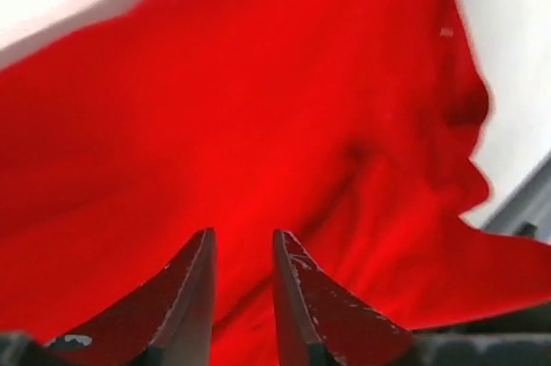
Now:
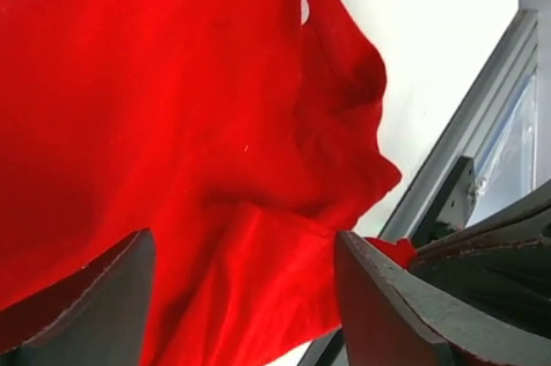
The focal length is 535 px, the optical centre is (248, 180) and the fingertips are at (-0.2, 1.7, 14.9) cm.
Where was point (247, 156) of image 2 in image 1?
[380, 130]
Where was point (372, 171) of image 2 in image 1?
[470, 181]
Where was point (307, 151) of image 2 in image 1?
[423, 144]
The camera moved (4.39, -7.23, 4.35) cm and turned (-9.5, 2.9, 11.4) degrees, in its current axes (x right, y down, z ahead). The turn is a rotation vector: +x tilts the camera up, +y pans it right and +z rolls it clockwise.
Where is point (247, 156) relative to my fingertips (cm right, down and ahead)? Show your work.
Same point in image 1: (380, 130)
Lens distortion: small
Corrected for the turn = (380, 130) rotated by (9.5, -2.9, -11.4) degrees = (334, 16)
Shift in y = 16 − 156 = -140 px
Pixels from centre = 16 − 180 = -164 px
Depth = (focal length × move down − pixels from centre × move ahead) / shift = (535 × (-7.23) − (-164) × 4.35) / (-140) = (-3868.05 − (-713.4)) / (-140) = -3154.65 / (-140) = 22.5 cm
Right of the camera = (x − centre x) × depth / focal length = (247 − 248) × 22.5 / 535 = 0.0 cm
Down from the camera = (y − centre y) × depth / focal length = (156 − 180) × 22.5 / 535 = -1.0 cm
Offset = (right, down, depth) − fingertips = (0.0, -1.0, 22.5) − (-0.2, 1.7, 14.9) = (0.2, -2.7, 7.6) cm
Between the fingers? no
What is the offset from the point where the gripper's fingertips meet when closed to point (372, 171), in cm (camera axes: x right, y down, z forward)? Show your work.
Same point in image 1: (470, 181)
Lens distortion: small
Corrected for the turn = (470, 181) rotated by (9.5, -2.9, -11.4) degrees = (430, 51)
Shift in y = 51 − 171 = -120 px
Pixels from centre = 51 − 180 = -129 px
Depth = (focal length × move down − pixels from centre × move ahead) / shift = (535 × (-7.23) − (-129) × 4.35) / (-120) = (-3868.05 − (-561.15)) / (-120) = -3306.9 / (-120) = 27.6 cm
Right of the camera = (x − centre x) × depth / focal length = (372 − 248) × 27.6 / 535 = 6.4 cm
Down from the camera = (y − centre y) × depth / focal length = (171 − 180) × 27.6 / 535 = -0.5 cm
Offset = (right, down, depth) − fingertips = (6.4, -0.5, 27.6) − (-0.2, 1.7, 14.9) = (6.6, -2.2, 12.7) cm
Between the fingers? no
